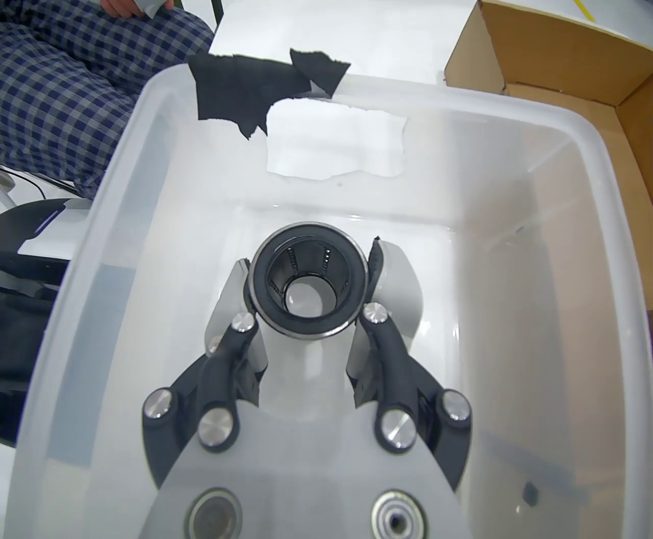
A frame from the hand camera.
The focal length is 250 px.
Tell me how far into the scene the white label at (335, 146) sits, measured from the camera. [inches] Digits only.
5.0

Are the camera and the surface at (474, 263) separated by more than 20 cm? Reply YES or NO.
NO

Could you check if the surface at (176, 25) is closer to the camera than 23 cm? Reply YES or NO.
NO

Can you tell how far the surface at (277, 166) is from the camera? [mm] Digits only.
148

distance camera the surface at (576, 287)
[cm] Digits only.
9.0

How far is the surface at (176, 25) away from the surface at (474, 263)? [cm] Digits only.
51.9

